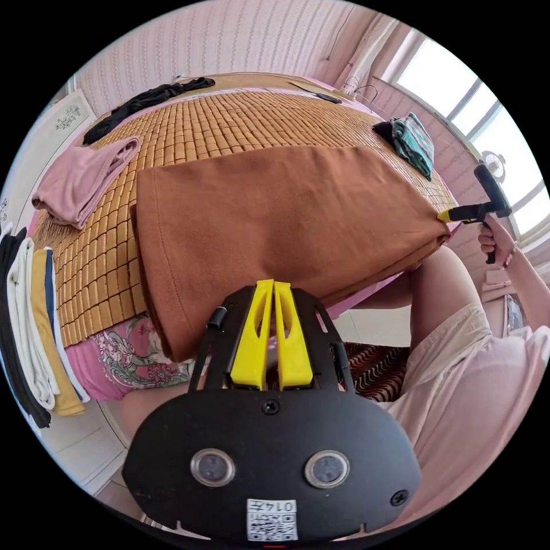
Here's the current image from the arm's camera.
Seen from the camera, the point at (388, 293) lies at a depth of 48.5 centimetres.
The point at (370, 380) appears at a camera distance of 28.0 centimetres.
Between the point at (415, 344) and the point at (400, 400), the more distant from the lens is the point at (415, 344).
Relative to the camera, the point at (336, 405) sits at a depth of 4.5 centimetres.
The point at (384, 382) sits 24.8 centimetres from the camera.
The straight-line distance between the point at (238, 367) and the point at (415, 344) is 37.5 centimetres.
